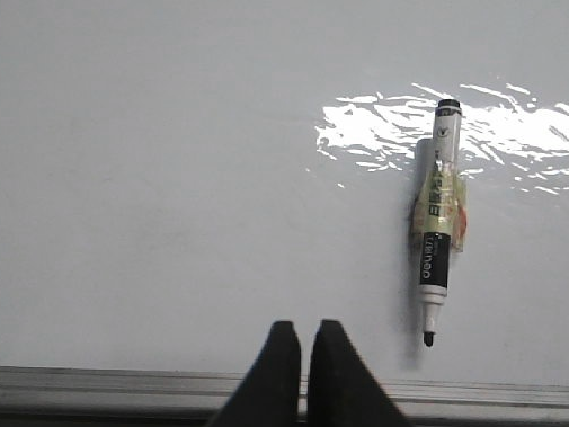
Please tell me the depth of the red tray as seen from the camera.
This photo doesn't show any red tray.
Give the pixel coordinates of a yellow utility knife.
No yellow utility knife in view, so I can't say.
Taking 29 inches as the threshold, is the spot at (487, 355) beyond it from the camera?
Nope
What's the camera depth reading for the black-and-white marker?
From where the picture was taken, the black-and-white marker is about 11.3 inches away.
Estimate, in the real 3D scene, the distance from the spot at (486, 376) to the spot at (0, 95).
The spot at (486, 376) and the spot at (0, 95) sit about 12.3 inches from each other.
